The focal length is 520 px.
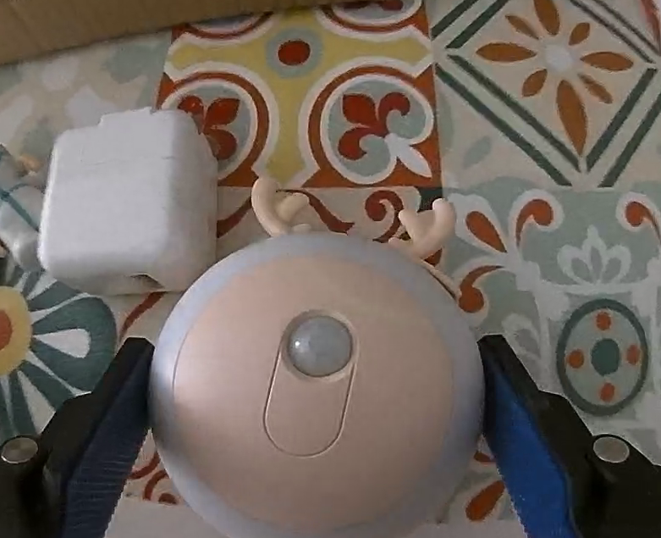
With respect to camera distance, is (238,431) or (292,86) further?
(292,86)

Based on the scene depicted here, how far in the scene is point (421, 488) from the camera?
3.65 inches

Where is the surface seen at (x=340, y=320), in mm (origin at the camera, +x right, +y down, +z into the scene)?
(2, 10, 98)

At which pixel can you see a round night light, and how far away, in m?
[316,407], 0.093 m

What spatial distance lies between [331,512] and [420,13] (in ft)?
0.514

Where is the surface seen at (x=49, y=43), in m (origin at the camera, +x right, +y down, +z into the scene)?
(-0.106, -0.082, 0.162)

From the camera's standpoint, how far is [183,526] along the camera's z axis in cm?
12.7

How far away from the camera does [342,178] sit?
0.150m

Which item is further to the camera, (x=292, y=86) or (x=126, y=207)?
(x=292, y=86)

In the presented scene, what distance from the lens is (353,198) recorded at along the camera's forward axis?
14.8 cm

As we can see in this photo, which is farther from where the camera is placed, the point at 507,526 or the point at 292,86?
the point at 292,86

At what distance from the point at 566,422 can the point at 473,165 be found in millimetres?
87

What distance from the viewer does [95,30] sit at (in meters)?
0.159

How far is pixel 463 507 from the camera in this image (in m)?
0.124

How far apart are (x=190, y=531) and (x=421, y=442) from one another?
0.246 ft

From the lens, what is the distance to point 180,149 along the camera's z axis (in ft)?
0.407

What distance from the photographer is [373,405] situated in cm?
9.3
